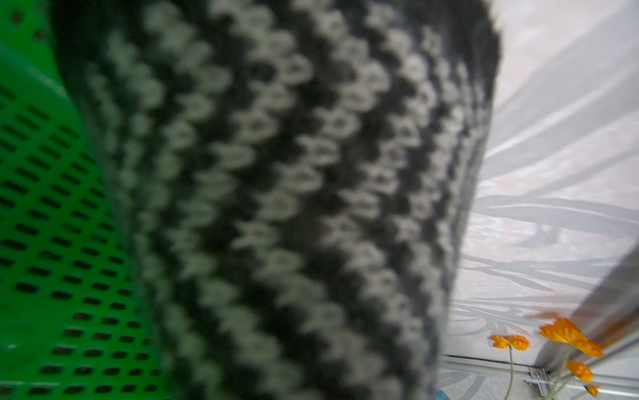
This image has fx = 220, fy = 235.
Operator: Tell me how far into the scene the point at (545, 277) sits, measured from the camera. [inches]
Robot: Estimated at 12.1 in.
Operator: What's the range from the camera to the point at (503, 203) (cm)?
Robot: It's roughly 21.8 cm from the lens.
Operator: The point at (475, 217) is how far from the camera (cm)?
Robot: Roughly 24.0 cm from the viewpoint.
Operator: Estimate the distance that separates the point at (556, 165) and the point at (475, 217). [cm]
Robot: I get 7.9 cm.
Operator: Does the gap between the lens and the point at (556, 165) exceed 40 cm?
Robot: Nope
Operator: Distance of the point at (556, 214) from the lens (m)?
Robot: About 0.217 m.
